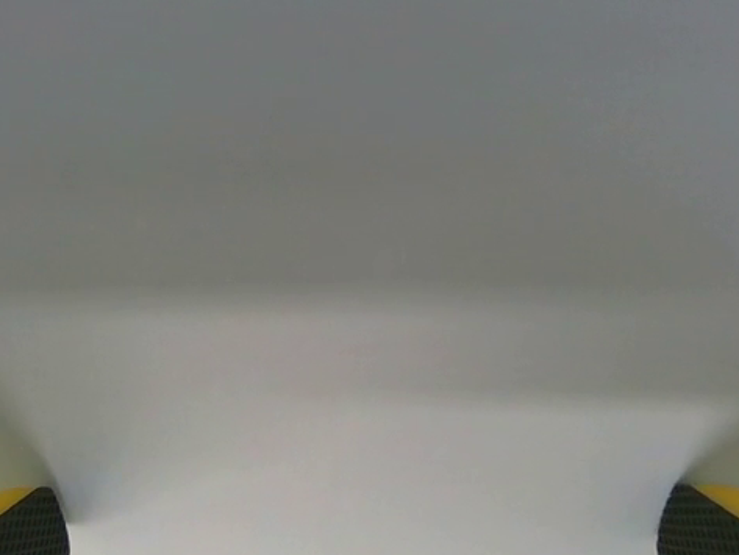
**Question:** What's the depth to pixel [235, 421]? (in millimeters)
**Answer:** 84

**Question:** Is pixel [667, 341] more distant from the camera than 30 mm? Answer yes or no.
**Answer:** Yes.

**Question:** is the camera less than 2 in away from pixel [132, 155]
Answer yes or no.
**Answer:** No.

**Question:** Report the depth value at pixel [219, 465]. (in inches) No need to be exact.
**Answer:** 3

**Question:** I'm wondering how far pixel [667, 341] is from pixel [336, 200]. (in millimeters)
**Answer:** 45

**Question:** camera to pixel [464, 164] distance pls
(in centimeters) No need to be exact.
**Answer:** 6

